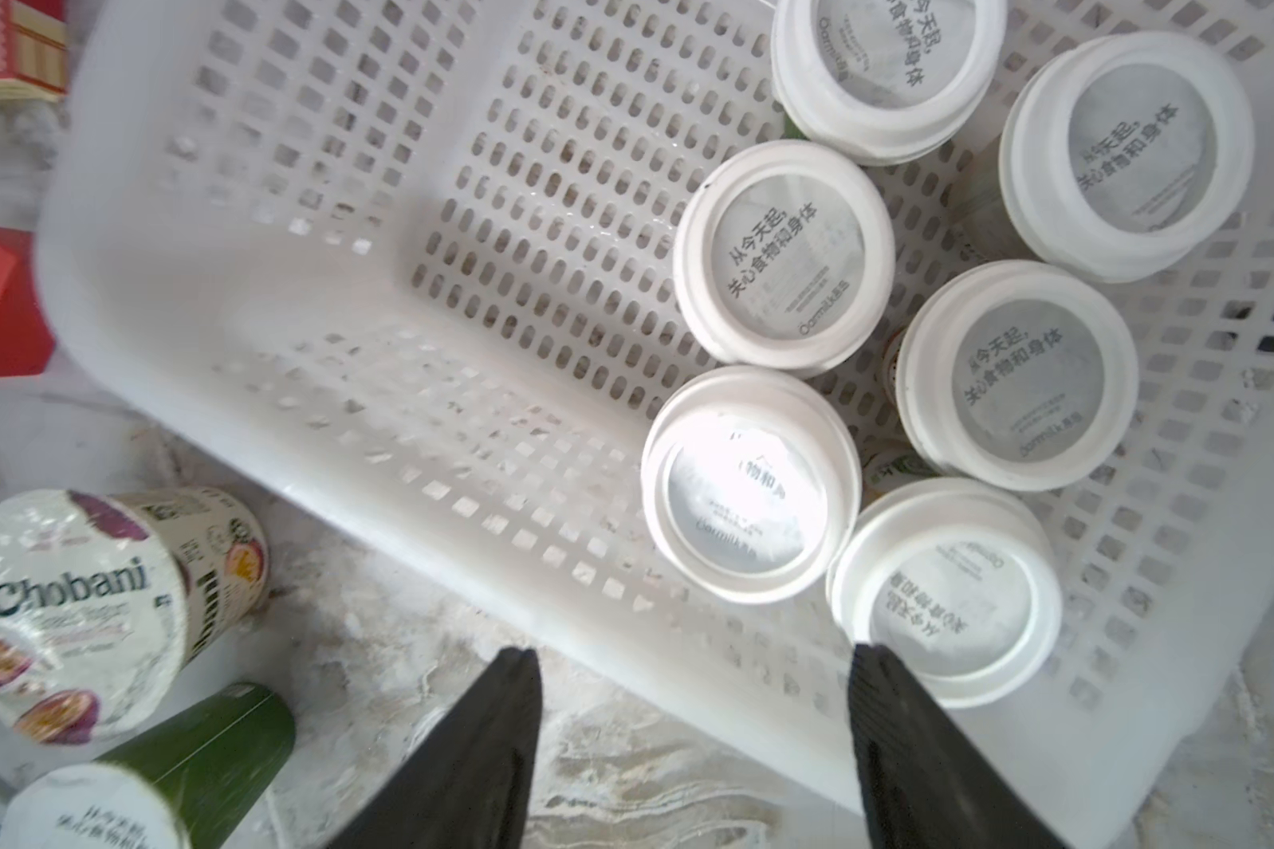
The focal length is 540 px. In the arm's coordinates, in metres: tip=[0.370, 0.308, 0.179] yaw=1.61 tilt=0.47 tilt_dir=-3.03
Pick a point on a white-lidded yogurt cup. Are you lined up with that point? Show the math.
White-lidded yogurt cup: pixel (748, 472)
Going straight down, the gripper lands at: (708, 537)
Gap right in the image ~ 0.012 m
Gap up in the image ~ 0.022 m
Image right, in the arm's axes = (cos(yaw), sin(yaw)) = (cos(1.61), sin(1.61)) = (-0.039, 0.999)
Image up, in the arm's axes = (-sin(yaw), cos(yaw)) = (-0.999, -0.039)
Move = gap right * image right + gap up * image up = 0.012 * (-0.039, 0.999) + 0.022 * (-0.999, -0.039) = (-0.022, 0.011) m
Goal = tip + move = (0.370, 0.308) + (-0.022, 0.011) = (0.348, 0.319) m
Length of the move = sqrt((-0.022)**2 + 0.011**2) = 0.025 m
Lined up (within 0.02 m)? 0.025 >= 0.02, so no
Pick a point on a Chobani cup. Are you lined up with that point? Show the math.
Chobani cup: pixel (95, 591)
Going straight down, the gripper lands at: (708, 537)
Gap right in the image ~ -0.240 m
Gap up in the image ~ -0.031 m
Image right, in the arm's axes = (cos(yaw), sin(yaw)) = (cos(1.61), sin(1.61)) = (-0.039, 0.999)
Image up, in the arm's axes = (-sin(yaw), cos(yaw)) = (-0.999, -0.039)
Move = gap right * image right + gap up * image up = -0.240 * (-0.039, 0.999) + (-0.031) * (-0.999, -0.039) = (0.040, -0.239) m
Goal = tip + move = (0.370, 0.308) + (0.040, -0.239) = (0.410, 0.069) m
Length of the move = sqrt(0.040**2 + (-0.239)**2) = 0.242 m
Lined up (within 0.02 m)? 0.242 >= 0.02, so no
